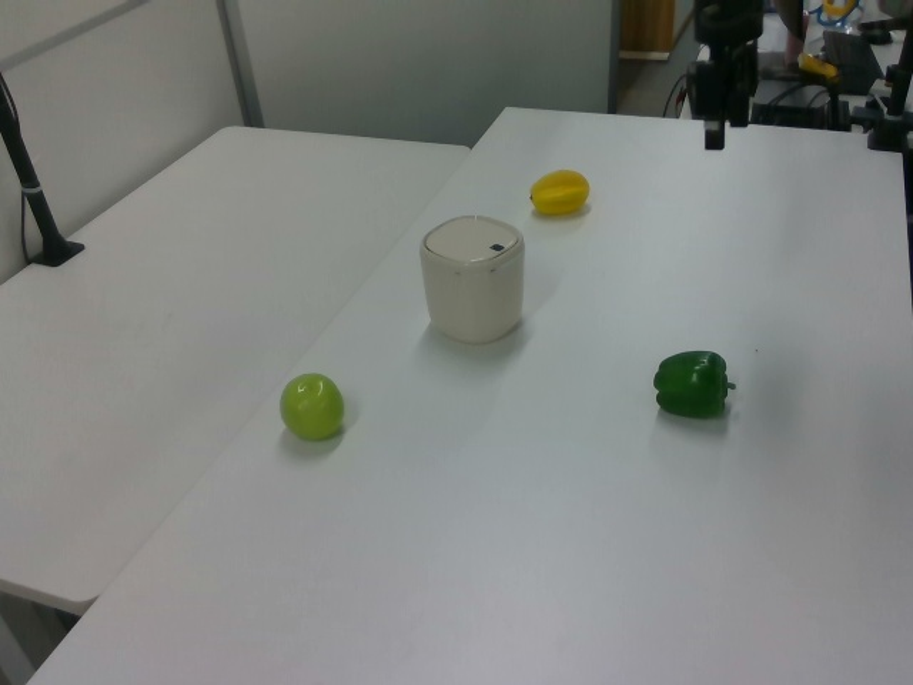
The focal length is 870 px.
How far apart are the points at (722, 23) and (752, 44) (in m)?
0.103
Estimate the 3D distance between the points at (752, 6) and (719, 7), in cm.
3.5
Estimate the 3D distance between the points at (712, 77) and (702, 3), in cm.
8.3
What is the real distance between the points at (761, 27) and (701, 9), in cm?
6.9
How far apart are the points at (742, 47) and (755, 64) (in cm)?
5.4
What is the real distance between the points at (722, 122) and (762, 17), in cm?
11.6
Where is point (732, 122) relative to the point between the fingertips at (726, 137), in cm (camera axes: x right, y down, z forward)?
1.6, -2.6, 3.0
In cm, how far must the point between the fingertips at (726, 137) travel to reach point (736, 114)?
4.4
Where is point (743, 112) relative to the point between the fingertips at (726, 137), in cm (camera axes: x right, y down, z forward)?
2.6, -3.5, 1.6
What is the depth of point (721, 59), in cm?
96.7
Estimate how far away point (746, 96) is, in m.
1.052
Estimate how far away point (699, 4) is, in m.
0.958
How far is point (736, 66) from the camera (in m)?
0.976
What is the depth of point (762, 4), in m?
0.949
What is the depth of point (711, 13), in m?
0.949
